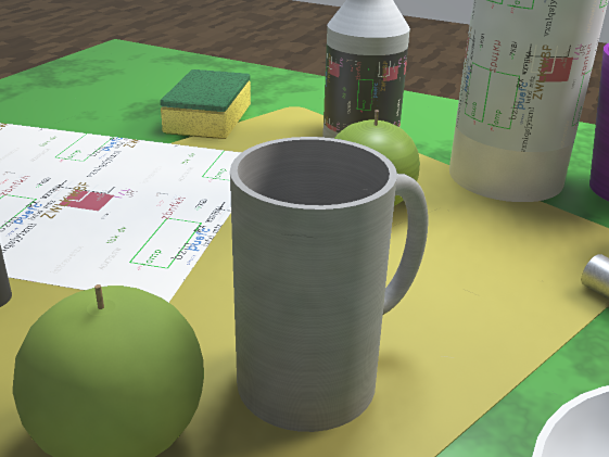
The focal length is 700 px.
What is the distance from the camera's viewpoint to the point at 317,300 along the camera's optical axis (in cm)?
27.7

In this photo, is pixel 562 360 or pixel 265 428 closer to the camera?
pixel 265 428

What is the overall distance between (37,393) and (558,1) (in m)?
0.376

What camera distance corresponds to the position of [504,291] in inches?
16.25

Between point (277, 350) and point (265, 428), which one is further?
point (265, 428)

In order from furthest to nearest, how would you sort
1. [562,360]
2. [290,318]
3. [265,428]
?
1. [562,360]
2. [265,428]
3. [290,318]

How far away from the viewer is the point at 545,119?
0.480 metres

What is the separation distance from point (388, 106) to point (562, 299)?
226 millimetres

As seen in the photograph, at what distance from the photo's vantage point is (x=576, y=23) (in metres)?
0.449

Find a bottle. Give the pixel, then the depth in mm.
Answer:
(365, 56), 539 mm

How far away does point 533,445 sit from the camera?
31.2cm

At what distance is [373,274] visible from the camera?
285 millimetres

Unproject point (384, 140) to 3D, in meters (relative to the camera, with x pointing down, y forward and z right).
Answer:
(-0.058, 0.461, 0.053)

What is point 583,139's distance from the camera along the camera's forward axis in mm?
621

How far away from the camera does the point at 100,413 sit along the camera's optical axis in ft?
0.834

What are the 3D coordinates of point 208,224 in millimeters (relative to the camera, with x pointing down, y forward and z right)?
(-3, 473, -65)

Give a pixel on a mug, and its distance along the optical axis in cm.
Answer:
[316, 275], 27.1 cm

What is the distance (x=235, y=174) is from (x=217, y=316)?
128 mm

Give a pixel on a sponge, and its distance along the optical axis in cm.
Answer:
(205, 103), 58.5 cm

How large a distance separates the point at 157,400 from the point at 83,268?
18.2 cm
